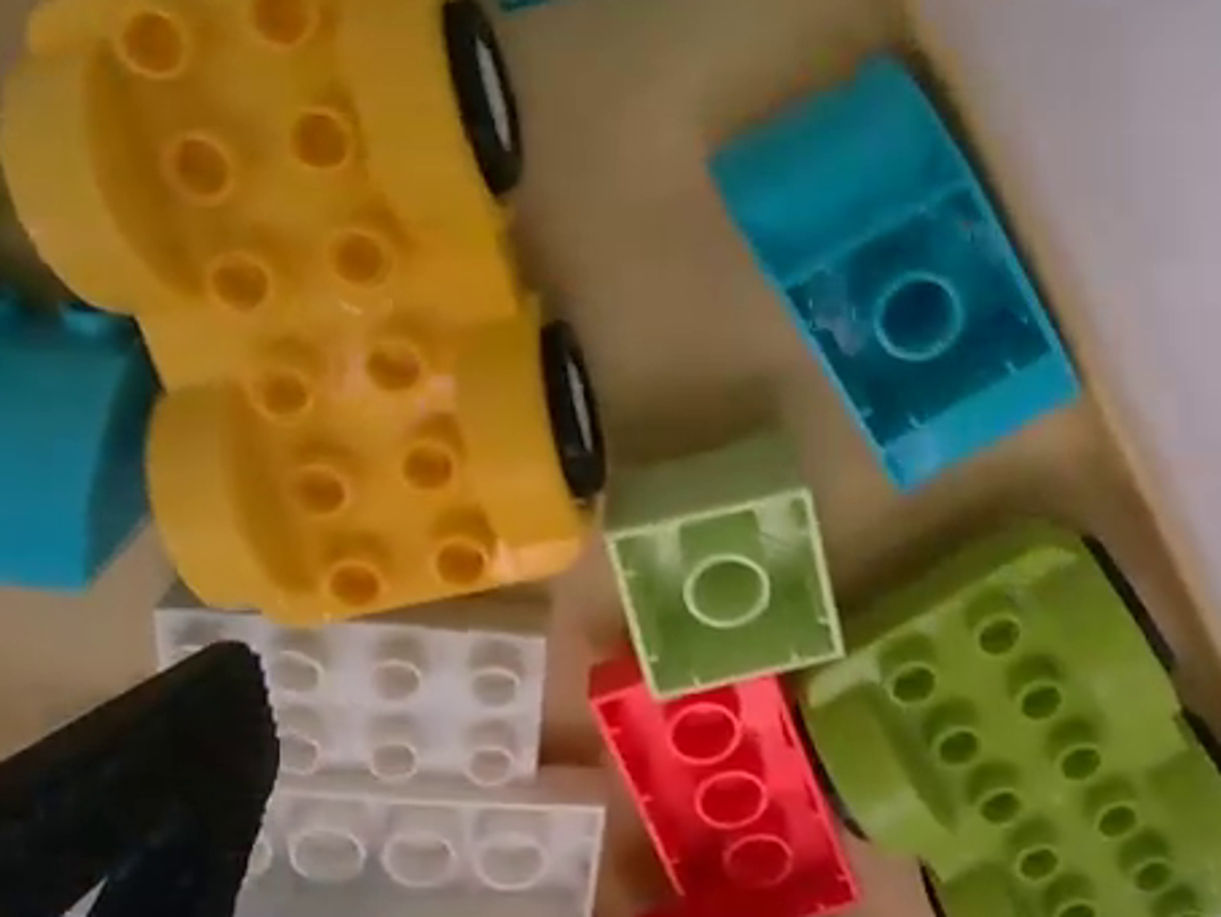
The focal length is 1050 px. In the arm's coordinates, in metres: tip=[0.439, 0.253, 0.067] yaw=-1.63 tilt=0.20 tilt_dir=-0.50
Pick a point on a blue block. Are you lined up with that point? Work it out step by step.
Blue block: pixel (902, 275)
Going straight down, the gripper lands at: (708, 389)
Gap right in the image ≈ 0.028 m
Gap up in the image ≈ 0.023 m
Image right, in the arm's axes = (cos(yaw), sin(yaw)) = (cos(-1.63), sin(-1.63)) = (-0.059, -0.998)
Image up, in the arm's axes = (-sin(yaw), cos(yaw)) = (0.998, -0.059)
Move = gap right · image right + gap up · image up = 0.028 · (-0.059, -0.998) + 0.023 · (0.998, -0.059) = (0.021, -0.029) m
Target = tip + move = (0.439, 0.253) + (0.021, -0.029) = (0.460, 0.224) m
Length of the move = √(0.021² + (-0.029)²) = 0.036 m
Lined up (within 0.02 m)? 0.036 ≥ 0.02, so no
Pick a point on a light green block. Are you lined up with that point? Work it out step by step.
Light green block: pixel (727, 584)
Going straight down, the gripper lands at: (708, 389)
Gap right in the image ≈ 0.002 m
Gap up in the image ≈ -0.028 m
Image right, in the arm's axes = (cos(yaw), sin(yaw)) = (cos(-1.63), sin(-1.63)) = (-0.059, -0.998)
Image up, in the arm's axes = (-sin(yaw), cos(yaw)) = (0.998, -0.059)
Move = gap right · image right + gap up · image up = 0.002 · (-0.059, -0.998) + (-0.028) · (0.998, -0.059) = (-0.028, 0.000) m
Target = tip + move = (0.439, 0.253) + (-0.028, 0.000) = (0.411, 0.253) m
Length of the move = √((-0.028)² + 0.000²) = 0.028 m
Lined up (within 0.02 m)? 0.028 ≥ 0.02, so no
